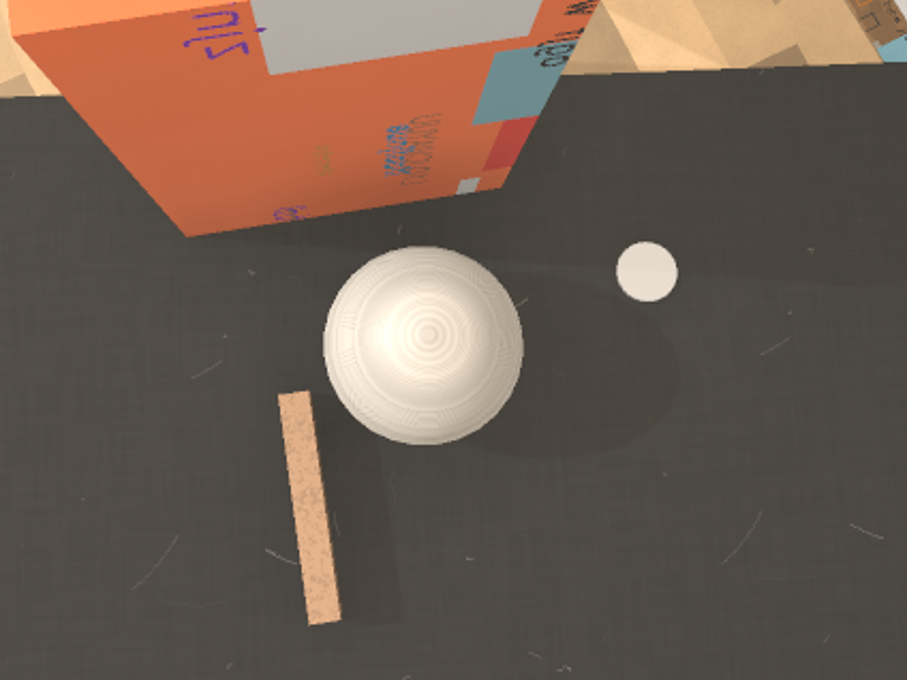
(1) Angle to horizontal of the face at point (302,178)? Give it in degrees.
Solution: 90
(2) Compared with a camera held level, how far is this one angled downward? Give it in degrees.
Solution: 83
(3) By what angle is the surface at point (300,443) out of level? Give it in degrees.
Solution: 0
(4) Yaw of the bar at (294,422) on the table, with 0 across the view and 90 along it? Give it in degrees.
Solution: 81
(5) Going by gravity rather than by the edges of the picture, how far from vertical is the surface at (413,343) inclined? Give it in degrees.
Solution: 81
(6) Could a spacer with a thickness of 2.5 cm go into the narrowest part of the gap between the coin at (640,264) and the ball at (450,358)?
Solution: Yes.
